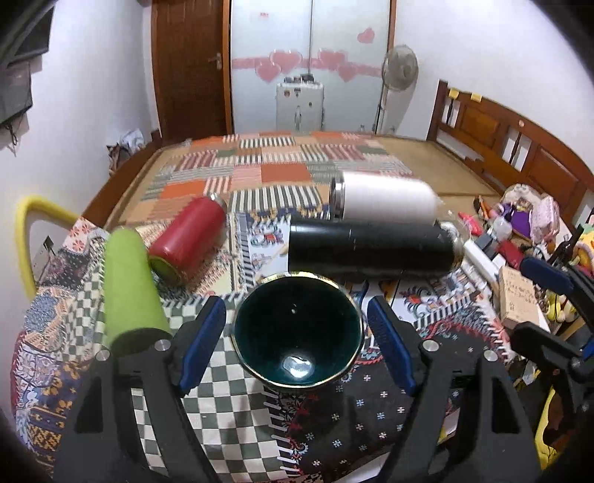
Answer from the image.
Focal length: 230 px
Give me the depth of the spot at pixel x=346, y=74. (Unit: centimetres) 168.3 centimetres.
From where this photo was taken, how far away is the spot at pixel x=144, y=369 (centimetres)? 5.2 centimetres.
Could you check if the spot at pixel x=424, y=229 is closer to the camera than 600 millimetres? Yes.
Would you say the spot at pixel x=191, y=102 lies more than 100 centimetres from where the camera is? Yes.
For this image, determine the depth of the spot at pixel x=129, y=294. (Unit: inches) 6.2 inches.
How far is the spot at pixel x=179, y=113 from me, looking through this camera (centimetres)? 209.0 centimetres.
